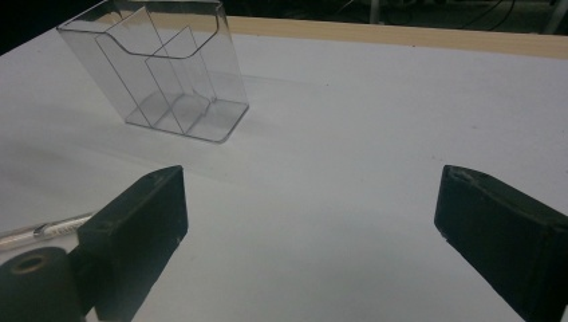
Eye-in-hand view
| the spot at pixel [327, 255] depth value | 185 mm |
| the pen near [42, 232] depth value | 218 mm |
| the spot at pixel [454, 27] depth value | 1602 mm |
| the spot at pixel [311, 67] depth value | 328 mm |
